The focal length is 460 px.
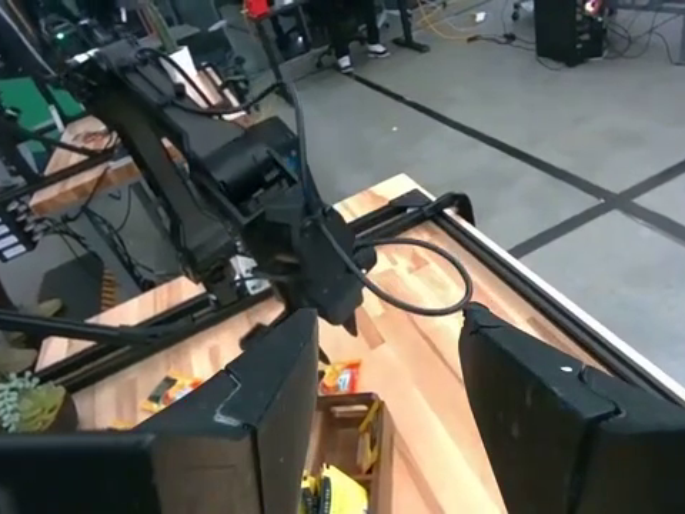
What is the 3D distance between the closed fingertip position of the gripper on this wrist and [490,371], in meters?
0.026

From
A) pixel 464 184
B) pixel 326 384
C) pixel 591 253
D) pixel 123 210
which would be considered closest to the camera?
pixel 326 384

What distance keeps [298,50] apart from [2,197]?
398.2cm

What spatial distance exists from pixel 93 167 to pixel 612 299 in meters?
1.886

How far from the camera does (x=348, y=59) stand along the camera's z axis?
4843mm

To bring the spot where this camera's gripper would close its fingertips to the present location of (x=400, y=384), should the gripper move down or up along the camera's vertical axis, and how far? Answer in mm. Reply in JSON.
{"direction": "down", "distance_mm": 138}

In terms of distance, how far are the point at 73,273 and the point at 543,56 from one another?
11.867ft

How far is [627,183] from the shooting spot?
2.098m

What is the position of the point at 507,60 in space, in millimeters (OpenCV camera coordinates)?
(1344, -1599, 3736)

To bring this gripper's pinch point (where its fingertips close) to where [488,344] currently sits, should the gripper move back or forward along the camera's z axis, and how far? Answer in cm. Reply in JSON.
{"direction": "back", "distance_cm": 2.1}

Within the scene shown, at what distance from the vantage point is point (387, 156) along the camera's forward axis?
3.033 meters

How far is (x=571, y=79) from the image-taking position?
3.114m

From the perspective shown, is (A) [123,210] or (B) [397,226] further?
(A) [123,210]

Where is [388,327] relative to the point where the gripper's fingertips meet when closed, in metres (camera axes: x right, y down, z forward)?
(0.051, 0.080, 0.537)

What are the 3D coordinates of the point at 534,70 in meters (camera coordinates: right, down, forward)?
(1.431, -1.388, 3.411)

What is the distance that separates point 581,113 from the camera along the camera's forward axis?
2.713 m

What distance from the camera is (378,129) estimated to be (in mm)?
3425

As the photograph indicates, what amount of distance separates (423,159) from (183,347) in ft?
7.759

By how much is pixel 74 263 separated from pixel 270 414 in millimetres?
3293

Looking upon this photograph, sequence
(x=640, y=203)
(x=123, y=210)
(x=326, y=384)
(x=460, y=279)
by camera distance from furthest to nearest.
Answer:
(x=123, y=210), (x=640, y=203), (x=460, y=279), (x=326, y=384)

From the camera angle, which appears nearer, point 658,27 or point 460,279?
point 460,279

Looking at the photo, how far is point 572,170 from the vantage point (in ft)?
7.565

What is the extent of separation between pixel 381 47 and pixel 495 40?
1273 millimetres

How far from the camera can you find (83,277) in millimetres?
2743

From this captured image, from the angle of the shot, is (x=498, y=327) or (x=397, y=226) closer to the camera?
(x=498, y=327)

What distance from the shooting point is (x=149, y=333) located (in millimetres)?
734

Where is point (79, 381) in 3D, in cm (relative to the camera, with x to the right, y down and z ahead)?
(-41.1, 19.5, 73.2)
